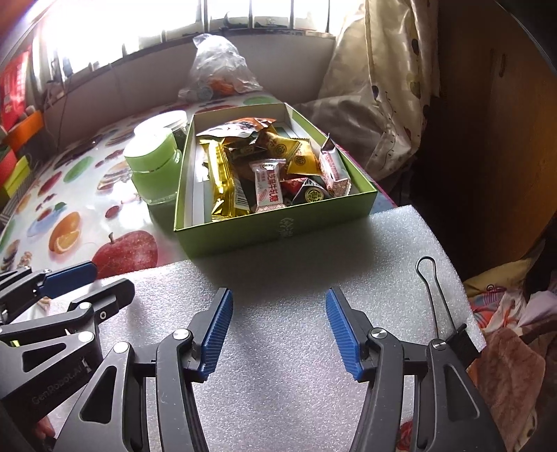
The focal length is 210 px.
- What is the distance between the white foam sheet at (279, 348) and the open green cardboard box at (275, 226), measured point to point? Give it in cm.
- 7.9 cm
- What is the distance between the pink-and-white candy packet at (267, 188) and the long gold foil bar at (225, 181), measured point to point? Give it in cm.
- 3.6 cm
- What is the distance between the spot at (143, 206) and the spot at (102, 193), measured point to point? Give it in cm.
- 10.1 cm
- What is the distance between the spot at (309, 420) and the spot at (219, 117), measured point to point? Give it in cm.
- 36.3 cm
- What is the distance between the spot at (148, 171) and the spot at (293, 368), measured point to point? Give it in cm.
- 19.1 cm
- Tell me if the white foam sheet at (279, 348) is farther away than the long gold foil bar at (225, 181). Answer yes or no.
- no
